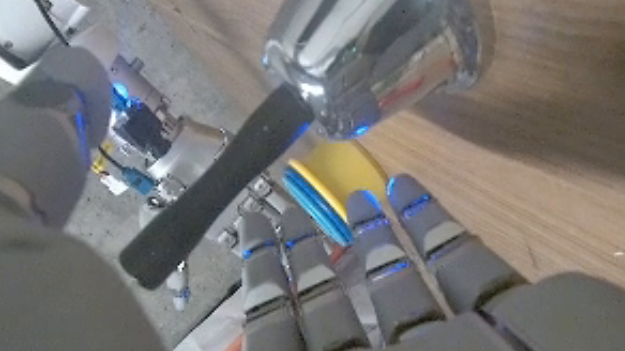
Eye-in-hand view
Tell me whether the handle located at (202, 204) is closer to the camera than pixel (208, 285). yes
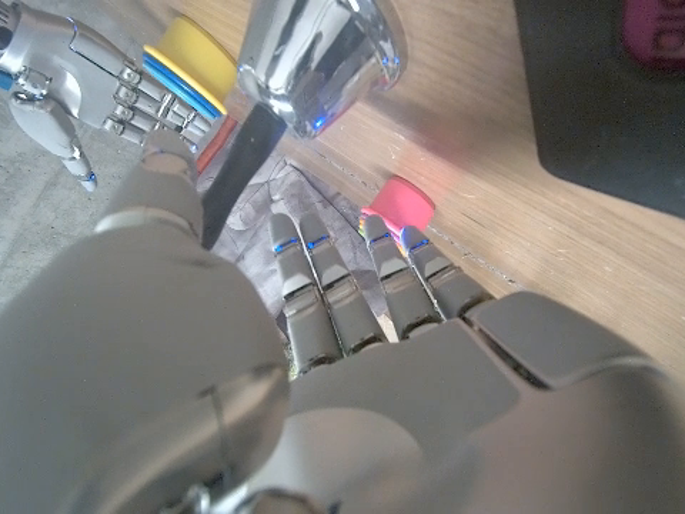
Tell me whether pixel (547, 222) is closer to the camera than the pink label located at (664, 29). no
